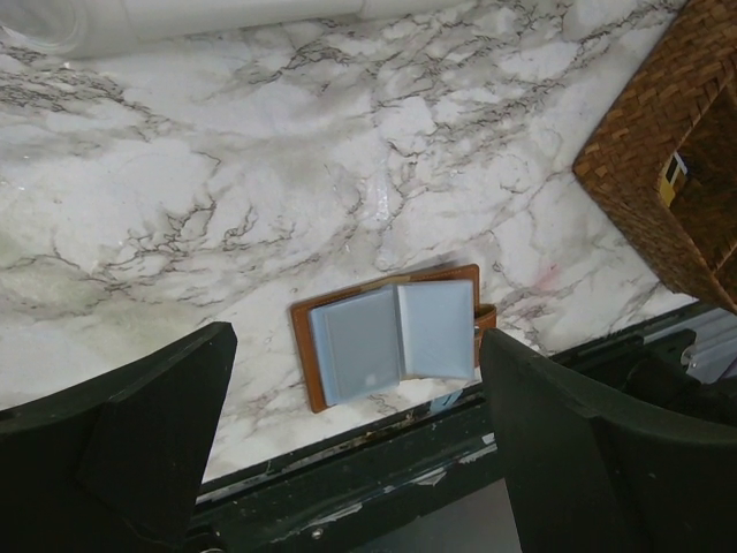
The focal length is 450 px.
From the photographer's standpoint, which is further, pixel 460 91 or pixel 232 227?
pixel 460 91

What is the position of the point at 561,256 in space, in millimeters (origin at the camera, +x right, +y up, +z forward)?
(184, 25, 436)

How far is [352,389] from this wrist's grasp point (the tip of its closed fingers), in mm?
239

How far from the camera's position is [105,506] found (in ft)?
0.262

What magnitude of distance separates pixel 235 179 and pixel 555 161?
0.270 metres

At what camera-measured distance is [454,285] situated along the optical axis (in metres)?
0.355

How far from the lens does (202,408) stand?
12.3 cm

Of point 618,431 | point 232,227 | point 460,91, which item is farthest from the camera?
point 460,91

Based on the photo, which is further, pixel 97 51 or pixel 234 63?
pixel 234 63

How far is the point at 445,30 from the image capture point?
31.0 centimetres

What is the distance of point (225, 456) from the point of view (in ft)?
1.201

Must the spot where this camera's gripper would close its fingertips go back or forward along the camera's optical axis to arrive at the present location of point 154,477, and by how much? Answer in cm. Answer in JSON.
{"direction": "back", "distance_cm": 5.2}

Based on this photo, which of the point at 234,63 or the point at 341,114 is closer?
the point at 234,63

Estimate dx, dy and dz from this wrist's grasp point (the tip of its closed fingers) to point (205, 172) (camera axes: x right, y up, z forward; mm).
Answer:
(-98, 88, 133)

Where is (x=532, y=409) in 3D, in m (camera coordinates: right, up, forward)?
(0.036, -0.028, 0.100)

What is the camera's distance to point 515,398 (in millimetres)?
112

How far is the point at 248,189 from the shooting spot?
0.971ft

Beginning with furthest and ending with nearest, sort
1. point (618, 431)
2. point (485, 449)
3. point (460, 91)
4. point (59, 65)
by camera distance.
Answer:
point (485, 449)
point (460, 91)
point (59, 65)
point (618, 431)

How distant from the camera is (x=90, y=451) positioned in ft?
0.247

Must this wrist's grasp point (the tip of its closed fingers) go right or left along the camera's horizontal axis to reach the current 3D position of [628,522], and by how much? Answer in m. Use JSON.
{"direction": "right", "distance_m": 0.043}

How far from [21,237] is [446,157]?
0.282m

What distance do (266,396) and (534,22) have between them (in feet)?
1.162

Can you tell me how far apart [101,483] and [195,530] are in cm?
36.5

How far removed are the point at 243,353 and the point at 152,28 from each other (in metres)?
0.214

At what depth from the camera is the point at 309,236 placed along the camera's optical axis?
1.068ft

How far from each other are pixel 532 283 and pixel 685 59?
0.710 feet

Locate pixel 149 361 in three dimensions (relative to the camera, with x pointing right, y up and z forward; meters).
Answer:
(-0.053, -0.019, 0.106)
